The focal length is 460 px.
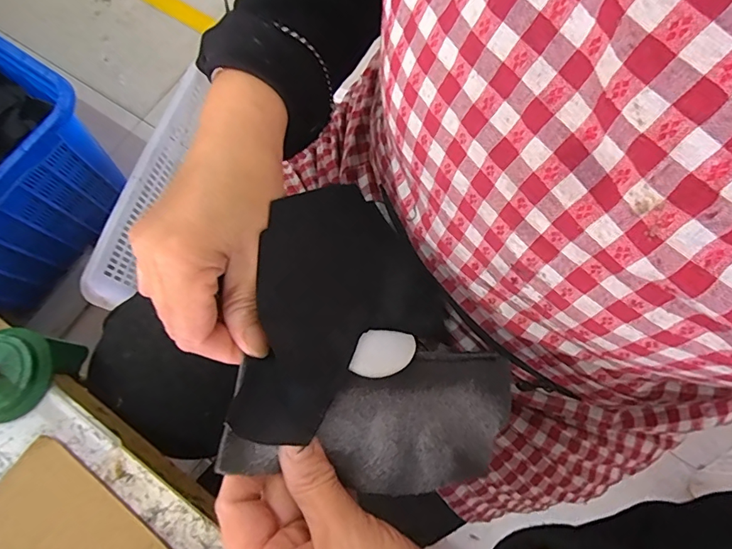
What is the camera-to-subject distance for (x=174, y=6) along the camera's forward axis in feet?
4.35

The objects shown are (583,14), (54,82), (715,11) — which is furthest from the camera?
(54,82)

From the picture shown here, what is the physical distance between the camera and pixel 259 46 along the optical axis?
24.7cm

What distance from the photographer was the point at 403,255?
0.31 meters

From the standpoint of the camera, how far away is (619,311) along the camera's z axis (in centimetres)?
18.0

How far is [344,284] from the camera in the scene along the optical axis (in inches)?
11.02

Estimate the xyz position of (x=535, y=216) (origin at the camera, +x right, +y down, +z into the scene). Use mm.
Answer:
(65, -23, 180)

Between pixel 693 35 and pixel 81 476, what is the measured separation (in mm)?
376

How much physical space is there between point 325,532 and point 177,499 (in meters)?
0.14

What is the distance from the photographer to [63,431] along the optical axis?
0.31 meters

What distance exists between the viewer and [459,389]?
0.28m

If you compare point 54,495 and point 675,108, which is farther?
point 54,495

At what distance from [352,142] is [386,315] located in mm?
169

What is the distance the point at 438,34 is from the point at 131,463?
12.29 inches

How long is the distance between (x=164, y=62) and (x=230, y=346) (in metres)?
1.33

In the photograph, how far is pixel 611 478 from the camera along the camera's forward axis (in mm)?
401

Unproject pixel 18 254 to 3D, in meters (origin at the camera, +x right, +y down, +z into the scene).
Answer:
(-0.704, -0.041, 0.905)

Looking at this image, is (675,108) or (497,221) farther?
(497,221)

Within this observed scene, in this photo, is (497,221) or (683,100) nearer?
(683,100)

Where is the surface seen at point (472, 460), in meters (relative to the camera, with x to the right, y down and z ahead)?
(0.058, 0.101, 0.260)

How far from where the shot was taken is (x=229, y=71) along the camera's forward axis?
0.25m

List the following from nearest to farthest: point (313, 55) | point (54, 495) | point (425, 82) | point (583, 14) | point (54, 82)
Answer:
point (583, 14), point (425, 82), point (313, 55), point (54, 495), point (54, 82)

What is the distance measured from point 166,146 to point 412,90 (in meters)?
0.90
